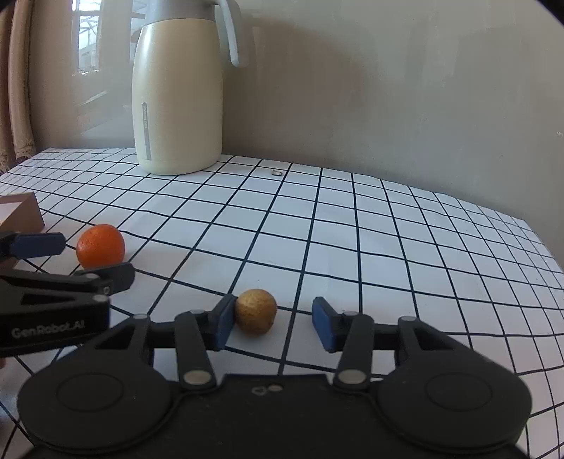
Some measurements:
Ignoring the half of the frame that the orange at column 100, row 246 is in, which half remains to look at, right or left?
right
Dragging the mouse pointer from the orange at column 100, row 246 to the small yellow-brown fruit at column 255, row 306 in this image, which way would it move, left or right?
right
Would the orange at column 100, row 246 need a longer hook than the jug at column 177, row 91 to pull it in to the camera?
no
